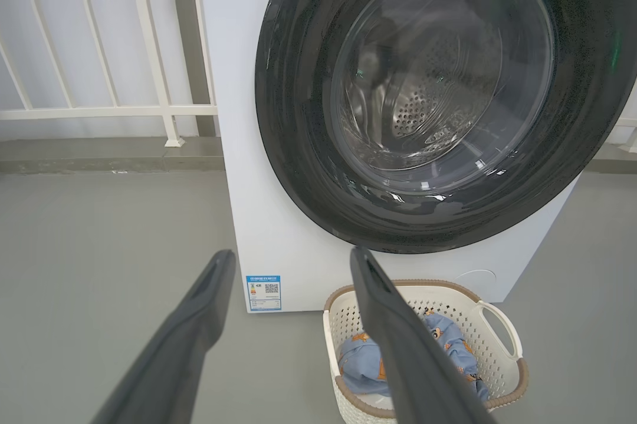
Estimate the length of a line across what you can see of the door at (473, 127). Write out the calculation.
Physical span ~ 46.1 cm
Endpoints: (259, 127), (612, 127)
Span in the image = 612 - 259 = 353 px
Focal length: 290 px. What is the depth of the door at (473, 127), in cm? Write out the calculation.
Depth = focal length * physical span / span in the image = 290 * 46.1 / 353 = 37.9 cm
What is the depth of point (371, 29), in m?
0.35
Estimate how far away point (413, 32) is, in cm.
37.0
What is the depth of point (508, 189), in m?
0.42
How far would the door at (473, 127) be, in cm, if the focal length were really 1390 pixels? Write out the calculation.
Depth = focal length * physical span / span in the image = 1390 * 46.1 / 353 = 181.5 cm
